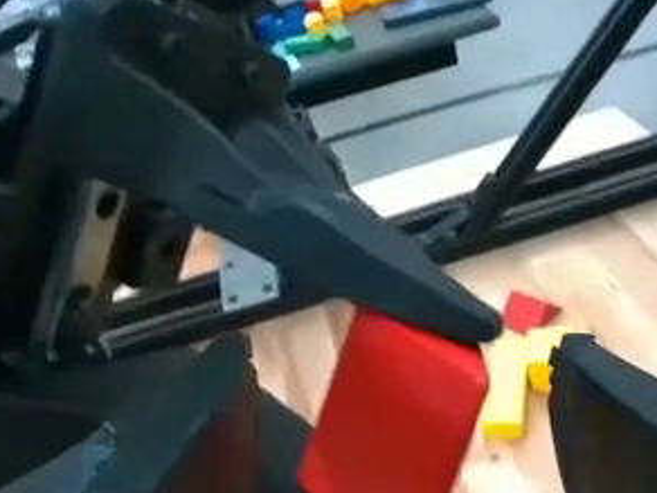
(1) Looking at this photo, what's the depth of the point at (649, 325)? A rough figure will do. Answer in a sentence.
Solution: The z-distance from the camera to the point at (649, 325) is 51 cm.
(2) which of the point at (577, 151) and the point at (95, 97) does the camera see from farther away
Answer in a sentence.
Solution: Of the two, the point at (577, 151) and the point at (95, 97), the farther is the point at (577, 151).
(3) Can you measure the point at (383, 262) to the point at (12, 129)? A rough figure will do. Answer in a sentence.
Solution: The 3D distance between the point at (383, 262) and the point at (12, 129) comes to 7 cm.
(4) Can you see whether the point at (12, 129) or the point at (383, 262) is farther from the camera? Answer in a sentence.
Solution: Comparing the point at (12, 129) with the point at (383, 262), the object at greater depth is the point at (12, 129).
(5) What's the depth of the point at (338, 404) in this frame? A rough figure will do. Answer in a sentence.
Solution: Measured from the camera, the point at (338, 404) is 11 cm away.
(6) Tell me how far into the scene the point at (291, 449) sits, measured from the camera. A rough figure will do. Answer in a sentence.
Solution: From the look of it, the point at (291, 449) is 13 cm from the camera.
